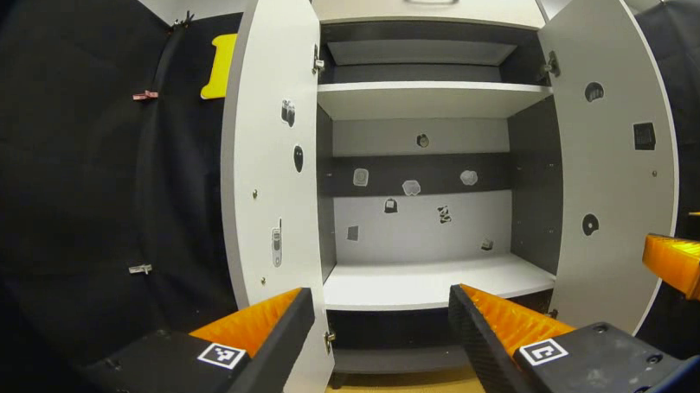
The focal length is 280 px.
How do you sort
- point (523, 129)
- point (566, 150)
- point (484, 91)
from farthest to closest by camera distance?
point (523, 129) → point (484, 91) → point (566, 150)

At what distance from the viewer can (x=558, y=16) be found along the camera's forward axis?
30.0cm

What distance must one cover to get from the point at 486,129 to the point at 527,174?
7.73 inches

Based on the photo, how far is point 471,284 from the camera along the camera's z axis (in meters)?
0.508

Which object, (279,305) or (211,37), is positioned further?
(211,37)

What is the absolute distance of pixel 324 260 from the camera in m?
0.590

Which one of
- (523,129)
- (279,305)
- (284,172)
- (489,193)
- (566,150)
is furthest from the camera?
(489,193)

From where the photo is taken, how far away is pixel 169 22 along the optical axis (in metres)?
0.866

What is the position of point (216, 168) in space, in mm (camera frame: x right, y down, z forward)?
(-474, -96, 898)

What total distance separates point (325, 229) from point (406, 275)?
0.223m

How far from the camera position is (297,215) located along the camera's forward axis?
1.252ft

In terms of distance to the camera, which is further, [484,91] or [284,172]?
[484,91]

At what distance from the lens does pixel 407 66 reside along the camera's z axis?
2.216 feet

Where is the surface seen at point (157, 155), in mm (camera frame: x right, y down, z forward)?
(-743, -146, 868)

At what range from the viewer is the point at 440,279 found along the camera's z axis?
566mm

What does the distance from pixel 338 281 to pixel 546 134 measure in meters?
0.583

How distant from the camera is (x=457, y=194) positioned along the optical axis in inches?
27.84

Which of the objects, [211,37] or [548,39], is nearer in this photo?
[548,39]

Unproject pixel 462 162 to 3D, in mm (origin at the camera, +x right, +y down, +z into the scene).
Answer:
(303, -98, 698)

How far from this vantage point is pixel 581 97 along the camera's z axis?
0.314 m

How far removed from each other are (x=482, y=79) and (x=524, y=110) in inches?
7.31

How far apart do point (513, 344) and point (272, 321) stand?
0.107 meters

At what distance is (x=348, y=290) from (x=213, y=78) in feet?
3.127
